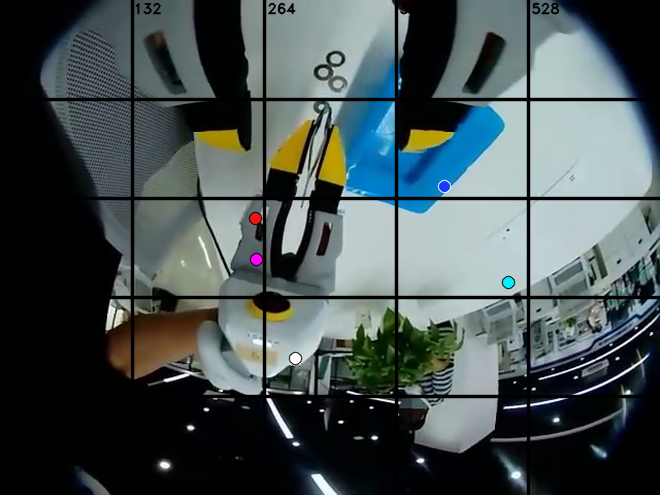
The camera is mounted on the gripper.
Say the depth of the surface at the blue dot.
From where the picture was taken, the surface at the blue dot is about 224mm away.
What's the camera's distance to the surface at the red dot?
The z-distance from the camera to the surface at the red dot is 157mm.
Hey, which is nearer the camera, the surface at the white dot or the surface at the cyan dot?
Of the two, the surface at the white dot and the surface at the cyan dot, the one nearest the camera is the surface at the white dot.
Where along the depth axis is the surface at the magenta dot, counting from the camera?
The surface at the magenta dot has a depth from the camera of 162mm.
